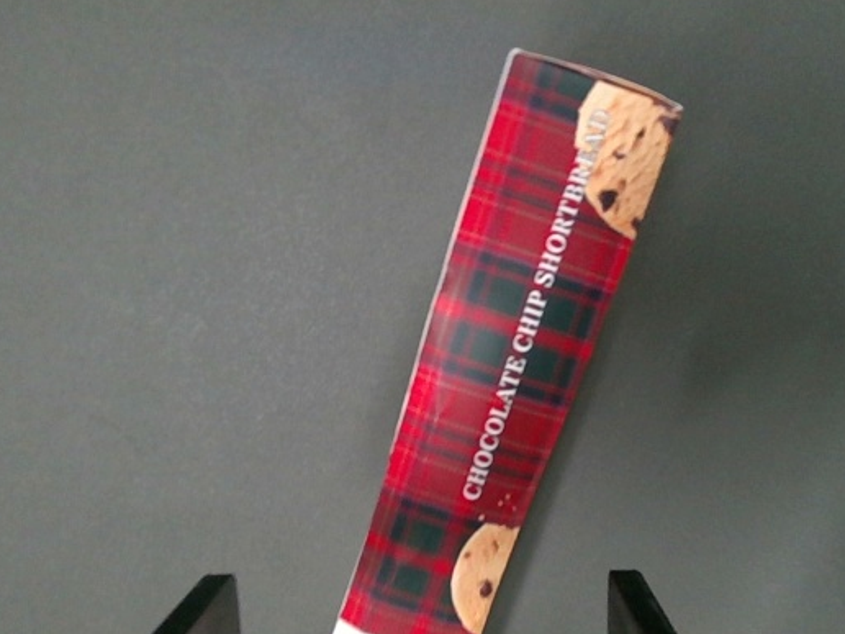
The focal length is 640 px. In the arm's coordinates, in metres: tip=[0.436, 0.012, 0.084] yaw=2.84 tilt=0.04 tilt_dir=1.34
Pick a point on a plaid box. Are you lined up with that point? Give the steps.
Plaid box: at (508, 397)
Going straight down, the gripper lands at: (417, 574)
Gap right in the picture ~ 0.022 m
Gap up in the picture ~ 0.048 m
Picture right, in the arm's axes = (cos(yaw), sin(yaw)) = (cos(2.84), sin(2.84)) = (-0.955, 0.297)
Picture up, in the arm's axes = (-sin(yaw), cos(yaw)) = (-0.297, -0.955)
Move = gap right * picture right + gap up * picture up = 0.022 * (-0.955, 0.297) + 0.048 * (-0.297, -0.955) = (-0.035, -0.039) m
New position = tip + move = (0.436, 0.012) + (-0.035, -0.039) = (0.401, -0.027) m
Length of the move = sqrt((-0.035)**2 + (-0.039)**2) = 0.052 m
Lined up (within 0.02 m)? 0.052 >= 0.02, so no
